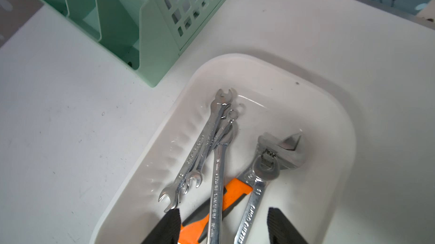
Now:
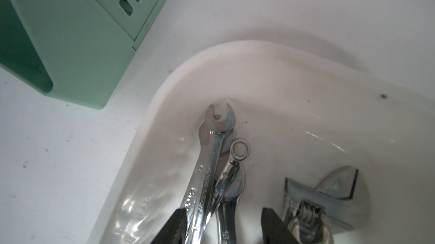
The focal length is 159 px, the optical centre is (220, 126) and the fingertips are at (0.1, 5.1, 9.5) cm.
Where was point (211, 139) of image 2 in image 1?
[218, 108]
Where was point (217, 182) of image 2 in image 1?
[217, 133]
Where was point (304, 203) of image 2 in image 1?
[266, 150]
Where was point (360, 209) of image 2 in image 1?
[300, 156]
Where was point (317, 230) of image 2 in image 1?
[273, 166]
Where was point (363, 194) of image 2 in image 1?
[301, 147]
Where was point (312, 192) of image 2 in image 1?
[272, 144]
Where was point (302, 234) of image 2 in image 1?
[263, 166]
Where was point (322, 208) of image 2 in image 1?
[276, 154]
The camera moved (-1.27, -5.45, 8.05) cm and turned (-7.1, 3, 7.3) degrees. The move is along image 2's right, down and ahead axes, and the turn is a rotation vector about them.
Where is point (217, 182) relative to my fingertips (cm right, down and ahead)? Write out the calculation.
Match in image 1: (217, 133)
Lens distortion: small
Corrected for the turn = (217, 133) rotated by (7.1, -3, -7.3) degrees = (208, 114)
Parallax in y = 114 - 182 = -68 px
Pixels from centre = 114 - 126 = -12 px
Depth = (focal length · move down - pixels from centre · move ahead) / parallax = (159 · (-5.45) - (-12) · 8.05) / (-68) = (-866.55 - (-96.6)) / (-68) = -769.95 / (-68) = 11.3 cm
Right of the camera ≈ -0.3 cm
Down from the camera ≈ 3.7 cm
Offset = (right, down, depth) - fingertips = (-0.3, 3.7, 11.3) - (0.1, 5.1, 9.5) = (-0.4, -1.4, 1.8) cm
Would closing now pinch that exact spot? no
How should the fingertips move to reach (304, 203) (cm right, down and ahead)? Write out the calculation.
Match in image 1: (266, 150)
Lens distortion: small
Corrected for the turn = (266, 150) rotated by (7.1, -3, -7.3) degrees = (258, 125)
Parallax in y = 125 - 203 = -78 px
Pixels from centre = 125 - 126 = -1 px
Depth = (focal length · move down - pixels from centre · move ahead) / parallax = (159 · (-5.45) - (-1) · 8.05) / (-78) = (-866.55 - (-8.05)) / (-78) = -858.5 / (-78) = 11.0 cm
Right of the camera ≈ 5.8 cm
Down from the camera ≈ 5.0 cm
Offset = (right, down, depth) - fingertips = (5.8, 5.0, 11.0) - (0.1, 5.1, 9.5) = (5.7, -0.1, 1.5) cm
Would closing now pinch that exact spot? no
